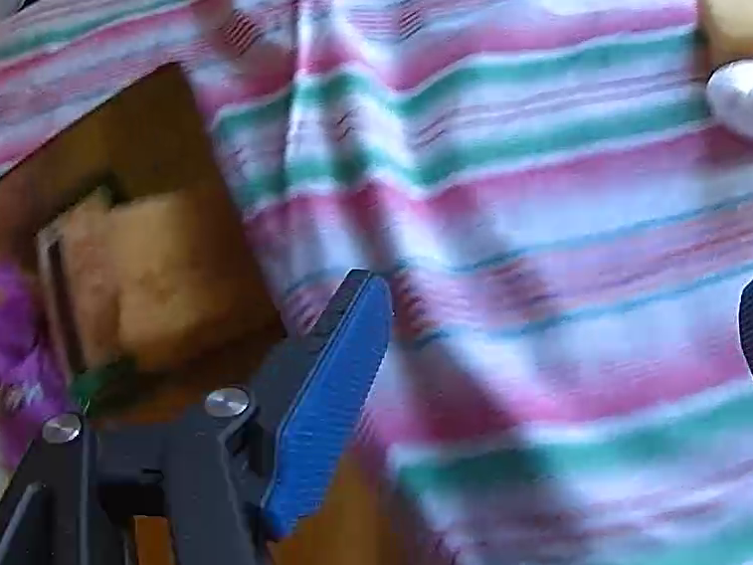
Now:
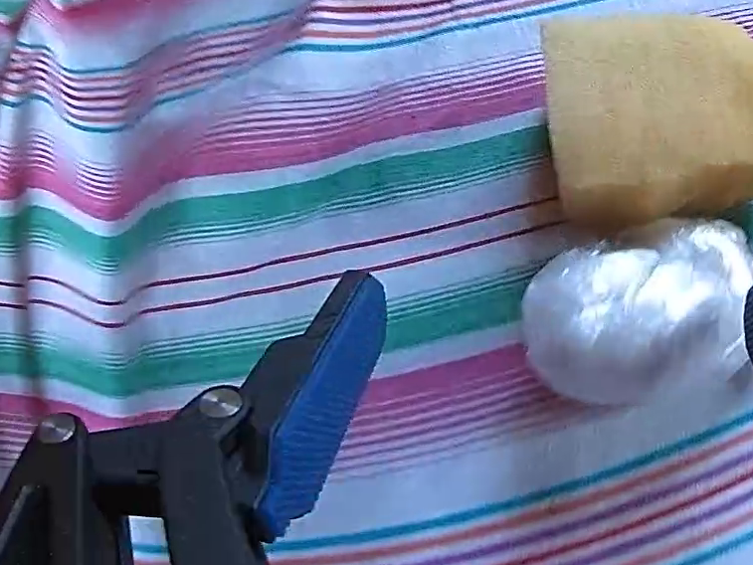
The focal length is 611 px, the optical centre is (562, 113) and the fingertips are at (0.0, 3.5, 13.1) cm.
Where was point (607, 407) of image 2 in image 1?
out of view
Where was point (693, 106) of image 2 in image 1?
out of view
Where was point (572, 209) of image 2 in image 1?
[720, 59]
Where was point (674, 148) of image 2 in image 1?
out of view
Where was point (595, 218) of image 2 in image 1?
[735, 57]
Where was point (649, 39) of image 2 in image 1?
out of view
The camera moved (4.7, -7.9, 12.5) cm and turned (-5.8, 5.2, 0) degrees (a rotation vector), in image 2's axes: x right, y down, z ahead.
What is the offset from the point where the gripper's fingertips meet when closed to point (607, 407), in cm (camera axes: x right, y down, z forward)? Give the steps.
Same point in image 1: out of view, so can't triangulate
Depth ≈ 14.1 cm
Right of the camera ≈ 1.1 cm
Down from the camera ≈ 7.4 cm
From the fingertips = (right, down, depth) − fingertips = (1.1, 7.4, 14.1) − (0.0, 3.5, 13.1) = (1.1, 3.9, 1.0) cm
If I closed now, would that point be between the fingertips? no
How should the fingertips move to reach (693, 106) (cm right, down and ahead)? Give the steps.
Same point in image 1: out of view, so can't triangulate
Depth ≈ 15.6 cm
Right of the camera = (x − centre x) × depth ÷ focal length = (693 − 562) × 15.6 ÷ 611 = 3.3 cm
Down from the camera = (y − centre y) × depth ÷ focal length = (106 − 113) × 15.6 ÷ 611 = -0.2 cm
From the fingertips = (right, down, depth) − fingertips = (3.3, -0.2, 15.6) − (0.0, 3.5, 13.1) = (3.3, -3.7, 2.5) cm
If I closed now, would that point be between the fingertips? no
